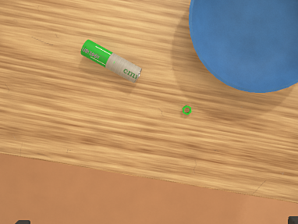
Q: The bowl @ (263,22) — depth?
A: approximately 273 mm
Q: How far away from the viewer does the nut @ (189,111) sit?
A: approximately 288 mm
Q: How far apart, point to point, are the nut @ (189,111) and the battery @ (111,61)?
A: approximately 102 mm
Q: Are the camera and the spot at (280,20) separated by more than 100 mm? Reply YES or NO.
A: YES
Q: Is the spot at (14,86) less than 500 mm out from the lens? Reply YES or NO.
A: YES
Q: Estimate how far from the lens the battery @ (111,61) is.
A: approximately 272 mm
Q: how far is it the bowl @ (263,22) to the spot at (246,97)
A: approximately 82 mm
